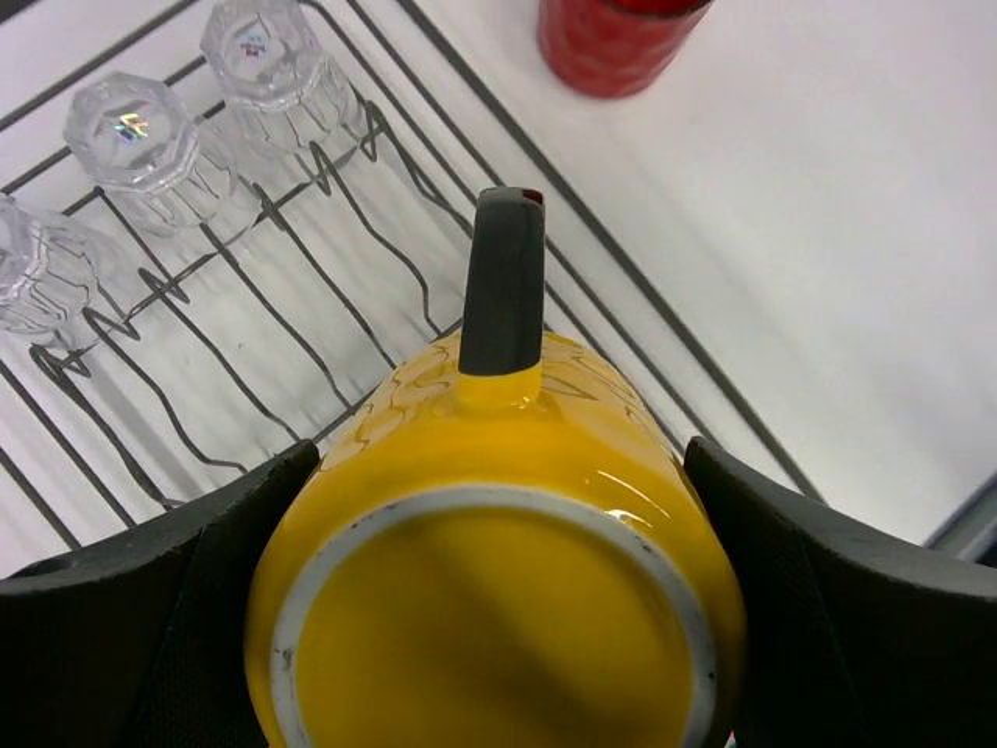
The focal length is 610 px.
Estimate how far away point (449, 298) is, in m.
0.344
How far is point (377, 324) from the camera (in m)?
0.339
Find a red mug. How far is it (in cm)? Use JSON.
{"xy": [608, 47], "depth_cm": 31.0}
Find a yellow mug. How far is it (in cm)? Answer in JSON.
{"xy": [496, 569], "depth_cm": 8.2}
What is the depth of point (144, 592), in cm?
7.5
